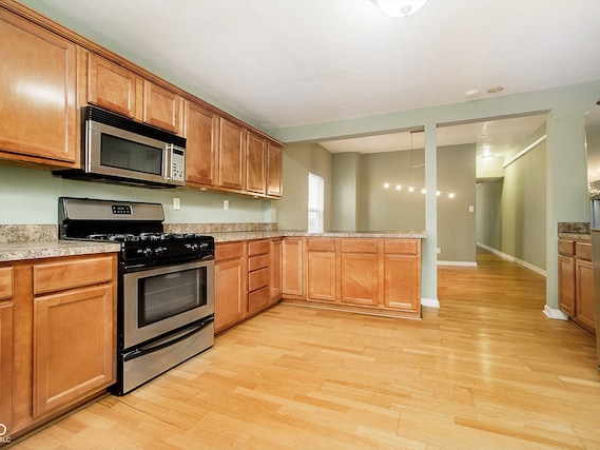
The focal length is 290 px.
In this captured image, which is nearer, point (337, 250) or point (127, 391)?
point (127, 391)

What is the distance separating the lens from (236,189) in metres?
3.18

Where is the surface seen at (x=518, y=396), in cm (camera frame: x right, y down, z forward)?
(130, 102, 168)

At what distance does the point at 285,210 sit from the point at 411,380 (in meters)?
3.19

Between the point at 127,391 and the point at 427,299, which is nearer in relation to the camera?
the point at 127,391

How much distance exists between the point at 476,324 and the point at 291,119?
10.8 ft

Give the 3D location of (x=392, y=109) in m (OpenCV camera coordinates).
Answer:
(1.16, -1.45, 3.56)

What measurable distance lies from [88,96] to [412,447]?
267 centimetres

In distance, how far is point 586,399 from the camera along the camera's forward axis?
5.37ft

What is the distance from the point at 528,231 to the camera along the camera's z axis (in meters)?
6.03

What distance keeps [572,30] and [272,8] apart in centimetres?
220

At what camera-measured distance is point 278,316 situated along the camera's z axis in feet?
10.4

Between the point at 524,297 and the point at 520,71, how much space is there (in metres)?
2.85

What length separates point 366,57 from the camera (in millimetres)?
2455

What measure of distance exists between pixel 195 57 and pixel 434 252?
3.20 m

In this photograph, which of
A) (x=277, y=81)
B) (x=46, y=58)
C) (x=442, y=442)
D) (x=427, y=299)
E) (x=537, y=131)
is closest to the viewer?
(x=442, y=442)

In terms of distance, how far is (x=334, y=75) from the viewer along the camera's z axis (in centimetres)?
277

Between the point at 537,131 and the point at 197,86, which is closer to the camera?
the point at 197,86

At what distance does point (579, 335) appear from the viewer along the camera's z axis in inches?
101

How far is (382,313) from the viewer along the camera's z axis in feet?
10.6

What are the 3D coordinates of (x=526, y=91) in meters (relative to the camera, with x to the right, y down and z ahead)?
(2.46, -1.45, 3.07)

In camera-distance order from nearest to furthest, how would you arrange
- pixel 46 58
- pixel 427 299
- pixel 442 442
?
1. pixel 442 442
2. pixel 46 58
3. pixel 427 299

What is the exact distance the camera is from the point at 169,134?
2.36 metres
